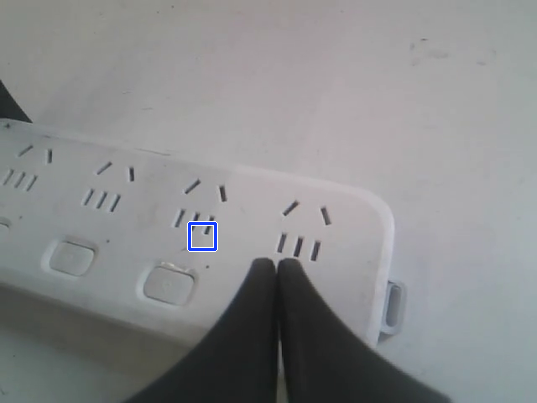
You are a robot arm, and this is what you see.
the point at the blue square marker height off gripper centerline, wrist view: 0.5 cm up
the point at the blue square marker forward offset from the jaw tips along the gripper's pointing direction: 2.5 cm
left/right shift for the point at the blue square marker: 2.1 cm to the left
